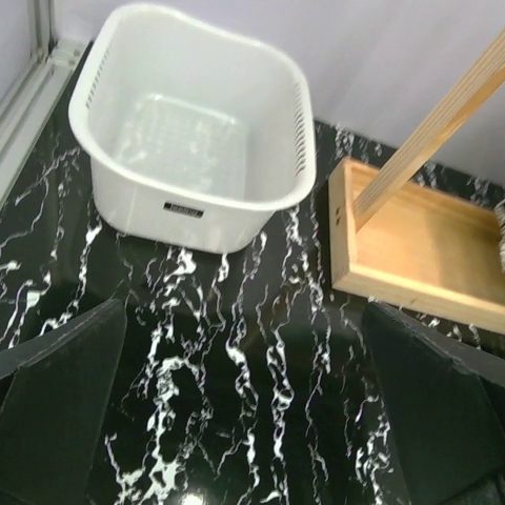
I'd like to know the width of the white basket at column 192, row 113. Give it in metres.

0.289 metres

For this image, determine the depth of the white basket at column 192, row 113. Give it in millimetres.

708 millimetres

